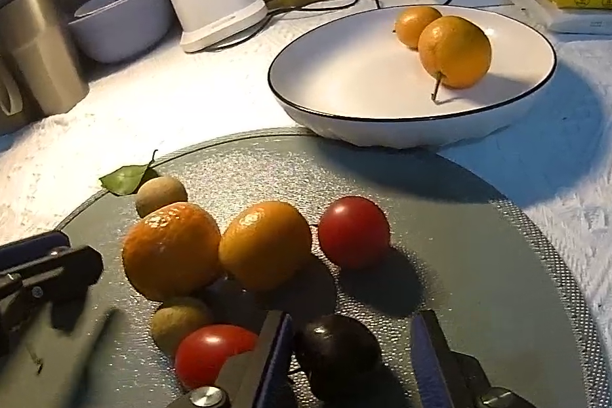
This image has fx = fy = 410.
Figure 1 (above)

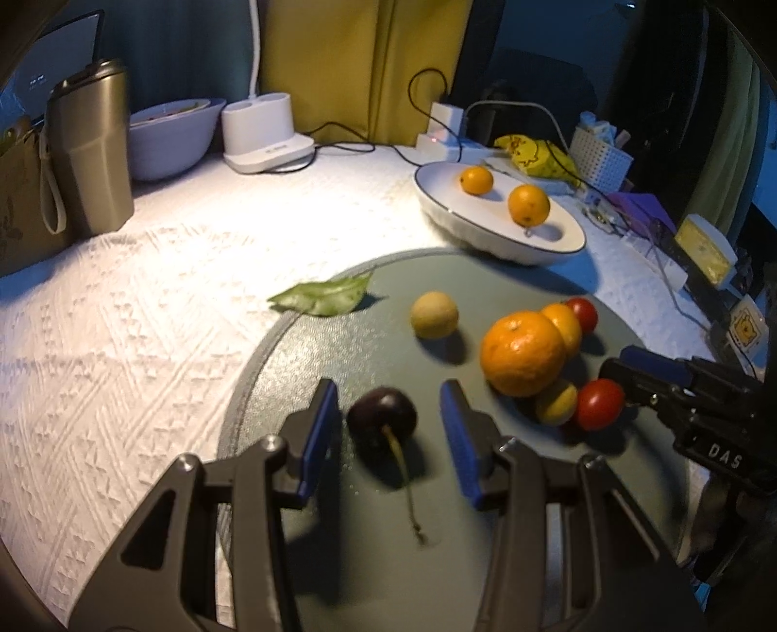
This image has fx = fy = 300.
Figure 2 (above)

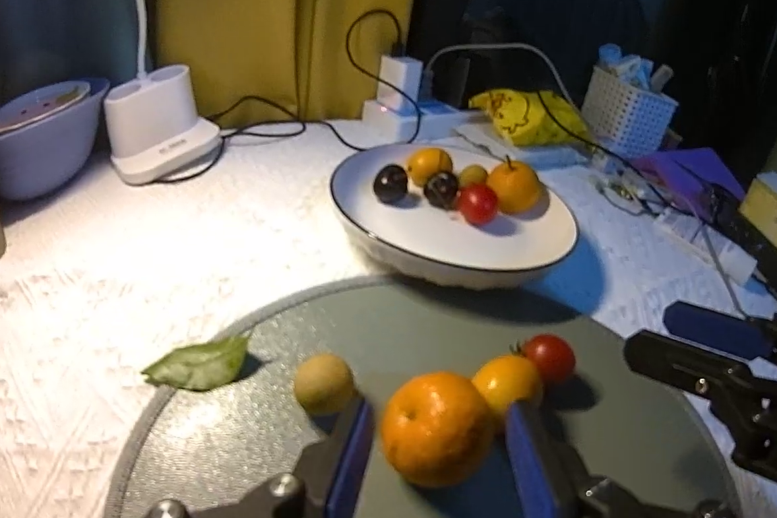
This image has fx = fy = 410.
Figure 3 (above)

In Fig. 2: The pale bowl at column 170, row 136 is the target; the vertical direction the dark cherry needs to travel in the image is up.
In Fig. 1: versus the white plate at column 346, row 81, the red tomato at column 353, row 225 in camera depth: closer
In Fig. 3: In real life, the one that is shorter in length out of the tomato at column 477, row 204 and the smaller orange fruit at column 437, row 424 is the tomato.
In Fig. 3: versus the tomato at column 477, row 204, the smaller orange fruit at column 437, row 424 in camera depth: closer
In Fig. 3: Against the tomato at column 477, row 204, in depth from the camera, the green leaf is closer.
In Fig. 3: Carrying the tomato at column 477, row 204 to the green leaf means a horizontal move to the left in the frame.
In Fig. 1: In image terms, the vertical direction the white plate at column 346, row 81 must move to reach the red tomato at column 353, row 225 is down.
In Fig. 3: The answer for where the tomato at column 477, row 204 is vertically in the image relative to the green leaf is up.
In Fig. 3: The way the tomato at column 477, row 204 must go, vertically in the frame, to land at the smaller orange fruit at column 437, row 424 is down.
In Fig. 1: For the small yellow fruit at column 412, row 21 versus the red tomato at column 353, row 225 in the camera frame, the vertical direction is up.
